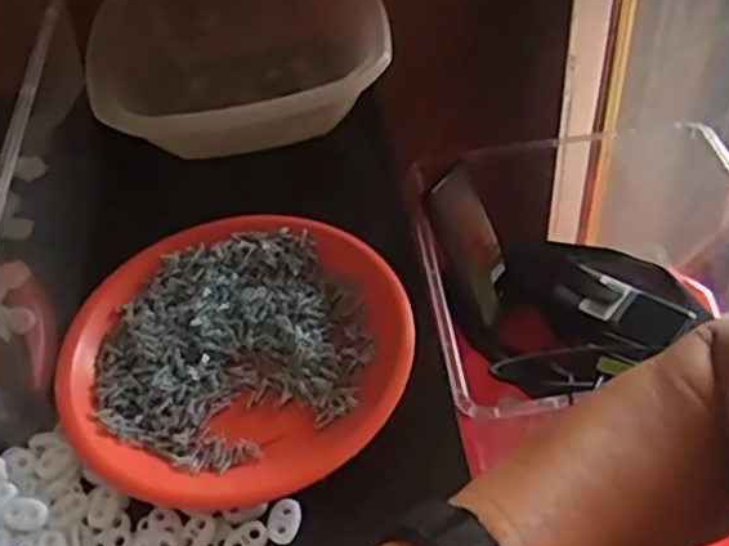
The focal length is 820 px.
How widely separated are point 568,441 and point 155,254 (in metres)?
0.283

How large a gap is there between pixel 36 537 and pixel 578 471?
0.263 metres

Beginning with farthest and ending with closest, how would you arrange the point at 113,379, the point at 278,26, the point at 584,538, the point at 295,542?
the point at 278,26, the point at 113,379, the point at 295,542, the point at 584,538

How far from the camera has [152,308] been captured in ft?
1.594

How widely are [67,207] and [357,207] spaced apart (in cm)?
21.6

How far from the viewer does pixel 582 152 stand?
0.814m

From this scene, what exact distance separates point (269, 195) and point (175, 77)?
121 millimetres

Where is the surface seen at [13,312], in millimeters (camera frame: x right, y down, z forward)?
(-219, 25, 510)

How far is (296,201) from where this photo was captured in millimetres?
646

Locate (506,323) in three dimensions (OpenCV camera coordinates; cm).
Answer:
(14.1, 5.0, 81.2)

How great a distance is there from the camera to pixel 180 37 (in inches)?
25.32

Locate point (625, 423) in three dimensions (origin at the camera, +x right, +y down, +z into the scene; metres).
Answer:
(0.112, 0.064, 0.352)

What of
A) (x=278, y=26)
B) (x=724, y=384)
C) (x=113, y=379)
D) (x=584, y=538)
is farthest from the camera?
(x=278, y=26)

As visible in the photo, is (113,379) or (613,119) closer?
(113,379)

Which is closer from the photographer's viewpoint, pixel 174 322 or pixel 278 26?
pixel 174 322

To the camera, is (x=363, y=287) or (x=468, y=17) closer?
(x=363, y=287)

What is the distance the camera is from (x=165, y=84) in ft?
2.130

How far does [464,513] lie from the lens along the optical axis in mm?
320

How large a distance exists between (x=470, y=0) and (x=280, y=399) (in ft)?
1.631

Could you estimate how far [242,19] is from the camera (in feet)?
2.120

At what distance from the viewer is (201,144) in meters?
0.557

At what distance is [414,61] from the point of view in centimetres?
82.6

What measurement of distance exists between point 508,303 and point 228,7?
1.267ft
